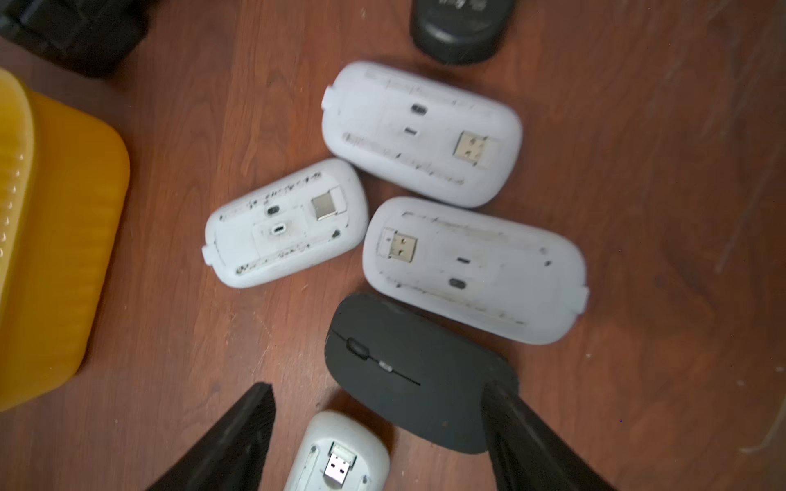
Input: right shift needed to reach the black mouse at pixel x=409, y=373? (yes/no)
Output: yes
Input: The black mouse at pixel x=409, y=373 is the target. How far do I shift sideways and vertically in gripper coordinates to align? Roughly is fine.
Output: 2 cm right, then 5 cm down.
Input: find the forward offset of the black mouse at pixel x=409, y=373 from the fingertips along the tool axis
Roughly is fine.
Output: About 5 cm.
